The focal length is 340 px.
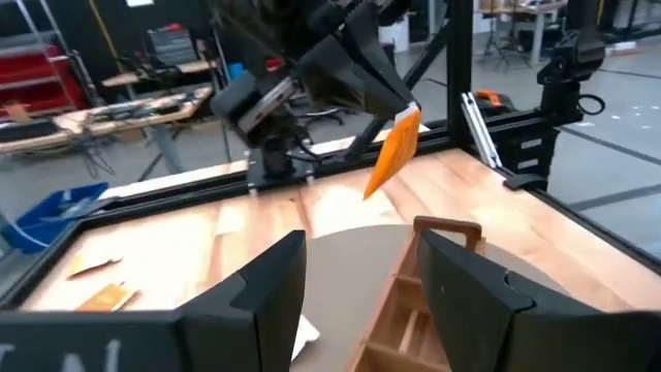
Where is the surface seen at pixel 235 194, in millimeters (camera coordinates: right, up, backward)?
(-183, -11, -628)

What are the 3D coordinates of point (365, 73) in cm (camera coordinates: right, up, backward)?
(2.1, 7.5, -21.8)

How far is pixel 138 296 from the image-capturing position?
420 millimetres

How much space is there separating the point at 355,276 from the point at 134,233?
0.399 meters

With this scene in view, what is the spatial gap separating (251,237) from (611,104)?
3.769 m

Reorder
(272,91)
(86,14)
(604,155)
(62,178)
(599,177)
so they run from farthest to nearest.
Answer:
1. (86,14)
2. (62,178)
3. (604,155)
4. (599,177)
5. (272,91)

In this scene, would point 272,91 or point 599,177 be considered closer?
point 272,91

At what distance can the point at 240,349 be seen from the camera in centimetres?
5.1

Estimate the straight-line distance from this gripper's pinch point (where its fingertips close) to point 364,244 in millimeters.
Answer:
339

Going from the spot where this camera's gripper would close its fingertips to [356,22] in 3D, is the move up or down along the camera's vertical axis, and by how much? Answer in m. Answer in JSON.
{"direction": "up", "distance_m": 0.128}

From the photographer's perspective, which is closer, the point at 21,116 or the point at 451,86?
the point at 451,86

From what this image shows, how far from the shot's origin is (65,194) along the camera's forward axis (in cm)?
257.1

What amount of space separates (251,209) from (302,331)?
29.4 cm

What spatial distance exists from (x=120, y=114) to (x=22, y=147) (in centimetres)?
46.2

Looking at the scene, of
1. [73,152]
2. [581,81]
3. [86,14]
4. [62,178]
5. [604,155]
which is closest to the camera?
[581,81]

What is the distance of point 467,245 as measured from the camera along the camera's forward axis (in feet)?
1.150

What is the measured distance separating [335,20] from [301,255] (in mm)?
192

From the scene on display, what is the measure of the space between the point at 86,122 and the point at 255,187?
5.591 feet

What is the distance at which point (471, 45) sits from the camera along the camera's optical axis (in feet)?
1.921

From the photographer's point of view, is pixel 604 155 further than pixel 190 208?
Yes

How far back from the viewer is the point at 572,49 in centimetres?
61.7

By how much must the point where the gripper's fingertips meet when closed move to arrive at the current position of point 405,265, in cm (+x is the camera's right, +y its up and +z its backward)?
(6.3, -5.8, -22.8)

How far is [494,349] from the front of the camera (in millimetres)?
65

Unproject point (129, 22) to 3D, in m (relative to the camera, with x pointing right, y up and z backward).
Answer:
(-2.149, 1.758, -3.485)

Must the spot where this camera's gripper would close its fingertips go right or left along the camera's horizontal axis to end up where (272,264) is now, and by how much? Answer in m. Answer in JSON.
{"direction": "left", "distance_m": 0.025}

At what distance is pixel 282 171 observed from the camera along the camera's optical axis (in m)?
0.633

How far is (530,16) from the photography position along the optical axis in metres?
4.253
